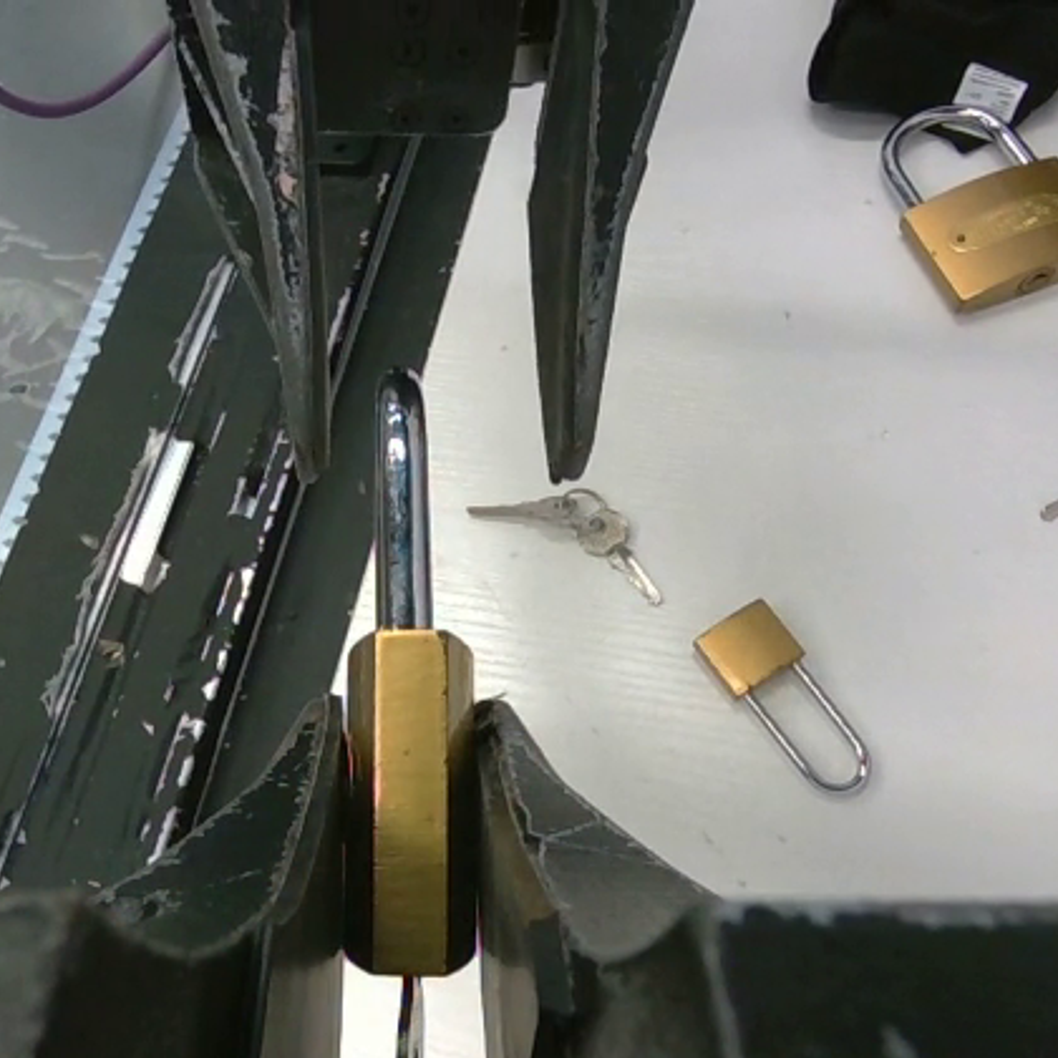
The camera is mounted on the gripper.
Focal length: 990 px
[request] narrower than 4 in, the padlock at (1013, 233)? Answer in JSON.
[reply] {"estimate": true}
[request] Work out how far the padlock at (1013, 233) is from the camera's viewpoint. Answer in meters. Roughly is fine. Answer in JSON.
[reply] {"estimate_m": 0.39}
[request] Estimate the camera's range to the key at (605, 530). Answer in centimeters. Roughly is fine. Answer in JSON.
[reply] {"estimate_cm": 38}
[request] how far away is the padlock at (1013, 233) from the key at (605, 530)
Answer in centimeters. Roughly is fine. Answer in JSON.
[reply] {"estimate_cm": 20}
